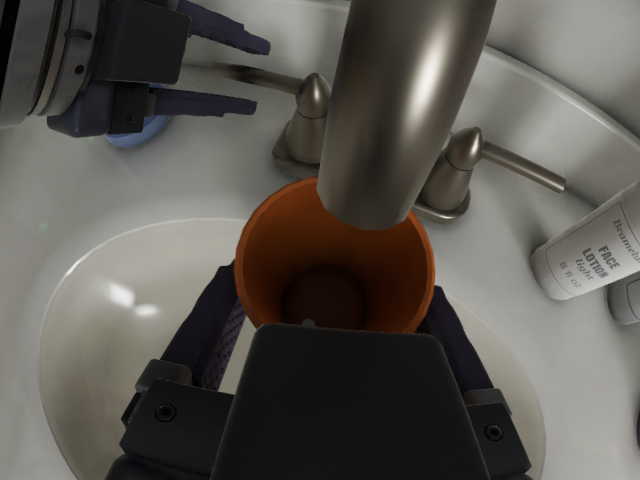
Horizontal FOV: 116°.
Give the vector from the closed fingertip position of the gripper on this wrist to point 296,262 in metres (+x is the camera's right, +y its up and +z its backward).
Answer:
(-0.019, -0.004, -0.013)

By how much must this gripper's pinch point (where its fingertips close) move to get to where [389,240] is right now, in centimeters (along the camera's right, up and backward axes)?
(2.5, 0.9, 3.0)

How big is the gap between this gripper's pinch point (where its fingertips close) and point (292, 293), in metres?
0.04

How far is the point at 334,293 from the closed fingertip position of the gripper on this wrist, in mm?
39

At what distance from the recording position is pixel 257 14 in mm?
231

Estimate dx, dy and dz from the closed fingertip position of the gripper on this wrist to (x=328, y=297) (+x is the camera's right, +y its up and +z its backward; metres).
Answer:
(0.000, -0.027, -0.028)

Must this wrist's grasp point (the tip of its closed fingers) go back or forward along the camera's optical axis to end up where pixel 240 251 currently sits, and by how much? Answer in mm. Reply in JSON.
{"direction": "back", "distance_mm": 60}

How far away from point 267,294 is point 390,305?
0.06 m

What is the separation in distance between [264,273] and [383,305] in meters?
0.06

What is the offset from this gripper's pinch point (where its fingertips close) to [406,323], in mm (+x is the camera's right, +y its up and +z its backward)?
(25, -20, 63)

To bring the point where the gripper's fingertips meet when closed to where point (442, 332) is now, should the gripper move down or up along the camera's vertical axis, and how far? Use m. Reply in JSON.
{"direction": "down", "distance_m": 0.023}

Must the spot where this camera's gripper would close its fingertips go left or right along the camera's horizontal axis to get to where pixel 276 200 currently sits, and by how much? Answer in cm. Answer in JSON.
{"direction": "left", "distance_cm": 2.2}

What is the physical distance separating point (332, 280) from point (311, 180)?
0.311 ft

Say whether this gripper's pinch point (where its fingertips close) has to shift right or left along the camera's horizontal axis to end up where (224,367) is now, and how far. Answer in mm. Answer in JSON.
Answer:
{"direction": "left", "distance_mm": 37}

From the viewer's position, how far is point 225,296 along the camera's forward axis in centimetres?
10.8

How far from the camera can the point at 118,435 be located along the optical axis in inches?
8.88

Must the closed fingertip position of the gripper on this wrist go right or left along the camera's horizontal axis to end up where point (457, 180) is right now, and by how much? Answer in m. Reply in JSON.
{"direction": "right", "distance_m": 0.091}

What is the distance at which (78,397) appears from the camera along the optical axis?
8.32 inches

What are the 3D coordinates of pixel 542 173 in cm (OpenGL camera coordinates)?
(14.8, 4.4, -17.1)

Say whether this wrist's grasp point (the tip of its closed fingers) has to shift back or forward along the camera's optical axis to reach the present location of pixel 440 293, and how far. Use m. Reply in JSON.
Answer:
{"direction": "back", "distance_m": 0.045}
